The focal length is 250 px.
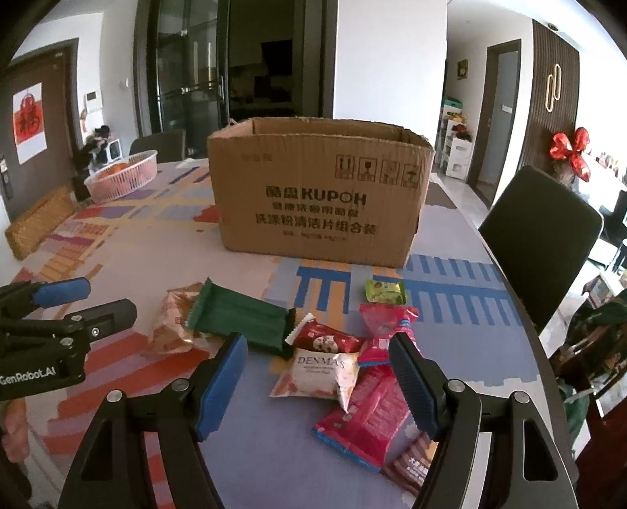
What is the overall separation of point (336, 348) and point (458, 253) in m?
0.247

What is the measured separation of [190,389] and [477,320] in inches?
10.61

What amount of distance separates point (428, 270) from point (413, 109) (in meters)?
1.234

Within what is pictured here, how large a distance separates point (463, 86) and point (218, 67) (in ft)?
11.700

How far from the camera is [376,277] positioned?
0.903ft

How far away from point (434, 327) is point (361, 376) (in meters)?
0.098

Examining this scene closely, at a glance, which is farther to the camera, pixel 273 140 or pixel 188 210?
pixel 188 210

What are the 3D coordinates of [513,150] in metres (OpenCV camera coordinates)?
(1.944, -1.064, 1.684)

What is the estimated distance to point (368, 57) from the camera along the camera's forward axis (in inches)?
38.90

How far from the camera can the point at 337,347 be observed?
0.597ft

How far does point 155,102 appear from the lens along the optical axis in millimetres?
1380

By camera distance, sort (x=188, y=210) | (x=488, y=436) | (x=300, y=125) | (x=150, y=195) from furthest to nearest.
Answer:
(x=150, y=195)
(x=188, y=210)
(x=300, y=125)
(x=488, y=436)

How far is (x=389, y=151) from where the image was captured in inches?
7.95

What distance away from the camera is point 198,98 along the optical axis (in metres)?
1.380

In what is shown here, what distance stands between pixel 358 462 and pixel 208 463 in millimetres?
105

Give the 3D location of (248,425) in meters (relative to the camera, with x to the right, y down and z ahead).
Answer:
(-0.048, 0.123, 0.144)

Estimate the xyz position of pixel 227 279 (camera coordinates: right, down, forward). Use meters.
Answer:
(-0.097, 0.027, 0.269)

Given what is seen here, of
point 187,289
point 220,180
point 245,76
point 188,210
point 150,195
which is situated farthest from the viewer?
point 245,76

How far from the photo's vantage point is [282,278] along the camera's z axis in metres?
0.272

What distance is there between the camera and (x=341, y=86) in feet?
3.676

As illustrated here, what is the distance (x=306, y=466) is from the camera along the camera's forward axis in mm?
121

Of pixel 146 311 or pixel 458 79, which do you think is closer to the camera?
pixel 146 311

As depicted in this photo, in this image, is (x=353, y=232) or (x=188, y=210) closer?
(x=353, y=232)
